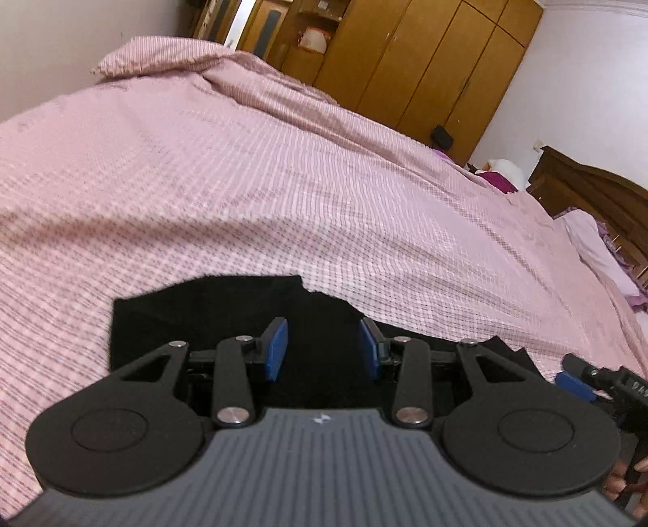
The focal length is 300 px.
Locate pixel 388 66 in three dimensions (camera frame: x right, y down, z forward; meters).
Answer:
(0.547, -1.615, 2.193)

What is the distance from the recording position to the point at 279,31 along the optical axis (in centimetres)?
232.5

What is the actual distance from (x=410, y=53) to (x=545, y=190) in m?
1.593

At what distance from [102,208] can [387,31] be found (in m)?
2.672

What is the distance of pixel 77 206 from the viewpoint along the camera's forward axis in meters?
0.195

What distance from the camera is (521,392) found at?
60 millimetres

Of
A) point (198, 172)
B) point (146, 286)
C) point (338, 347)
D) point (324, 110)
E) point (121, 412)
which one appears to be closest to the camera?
point (121, 412)

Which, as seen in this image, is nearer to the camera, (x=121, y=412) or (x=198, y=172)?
(x=121, y=412)

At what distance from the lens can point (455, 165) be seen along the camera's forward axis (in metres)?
1.089

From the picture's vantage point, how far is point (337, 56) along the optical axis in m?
2.164

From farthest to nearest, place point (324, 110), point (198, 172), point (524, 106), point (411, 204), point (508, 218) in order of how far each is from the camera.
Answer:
point (524, 106) > point (508, 218) > point (324, 110) > point (411, 204) > point (198, 172)

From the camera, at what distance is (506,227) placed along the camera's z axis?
0.885 metres

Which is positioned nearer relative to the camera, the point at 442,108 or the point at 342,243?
the point at 342,243

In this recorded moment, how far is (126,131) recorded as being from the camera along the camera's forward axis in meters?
0.349

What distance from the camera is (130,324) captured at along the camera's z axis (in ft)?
0.525

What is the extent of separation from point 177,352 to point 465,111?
3.030 meters

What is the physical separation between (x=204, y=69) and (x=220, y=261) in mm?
726

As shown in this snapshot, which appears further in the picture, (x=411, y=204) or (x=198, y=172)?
(x=411, y=204)

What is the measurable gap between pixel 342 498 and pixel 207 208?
285mm

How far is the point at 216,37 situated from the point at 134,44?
2303 millimetres

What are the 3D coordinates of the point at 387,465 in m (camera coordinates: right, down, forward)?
(0.012, 0.039, 0.045)

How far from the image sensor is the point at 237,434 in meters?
0.054

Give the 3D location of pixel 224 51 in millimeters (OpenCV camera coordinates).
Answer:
(-289, -591, 701)
